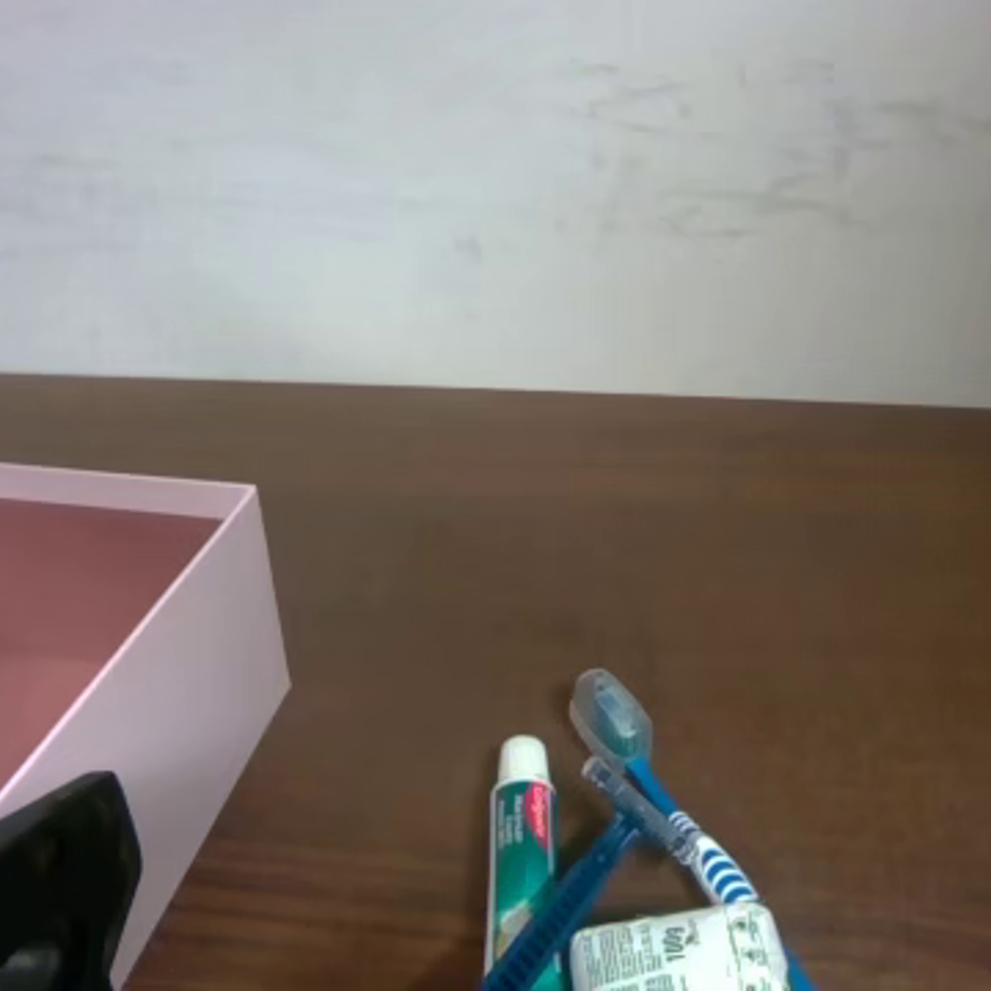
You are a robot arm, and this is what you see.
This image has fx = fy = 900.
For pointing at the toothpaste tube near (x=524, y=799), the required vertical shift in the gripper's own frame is down.
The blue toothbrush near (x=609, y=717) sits 231 mm from the gripper's fingertips.
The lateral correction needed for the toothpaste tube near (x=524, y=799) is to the left.
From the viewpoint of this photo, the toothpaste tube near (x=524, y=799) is 281 mm away.
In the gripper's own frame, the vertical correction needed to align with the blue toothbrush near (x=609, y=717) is 135 mm down.
